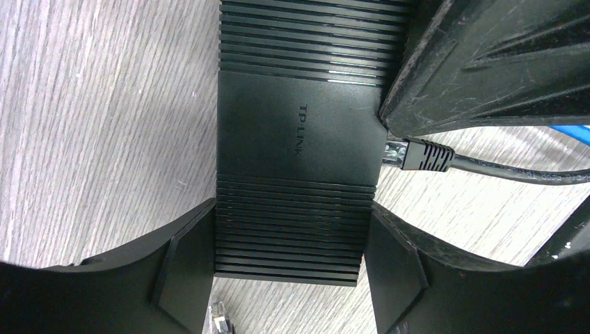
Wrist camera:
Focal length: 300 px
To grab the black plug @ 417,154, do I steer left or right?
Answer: My answer: right.
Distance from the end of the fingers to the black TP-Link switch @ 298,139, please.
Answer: Roughly 46 mm.
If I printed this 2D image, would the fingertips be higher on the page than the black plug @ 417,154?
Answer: No.
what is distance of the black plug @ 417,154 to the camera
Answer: Looks like 127 mm.
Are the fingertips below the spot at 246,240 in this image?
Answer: No.
